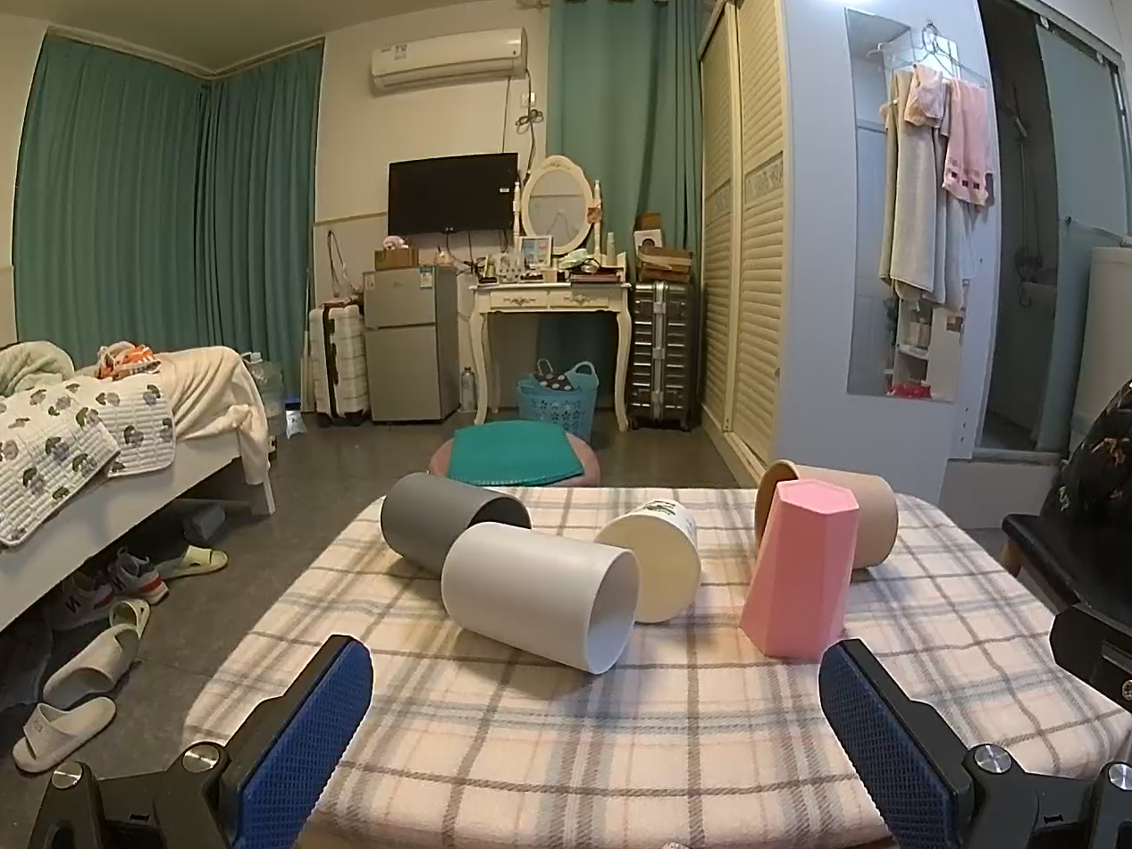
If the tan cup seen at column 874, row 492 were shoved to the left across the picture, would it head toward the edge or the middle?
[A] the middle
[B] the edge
A
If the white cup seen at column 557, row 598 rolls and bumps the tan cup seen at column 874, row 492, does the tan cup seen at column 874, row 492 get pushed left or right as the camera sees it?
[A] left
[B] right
B
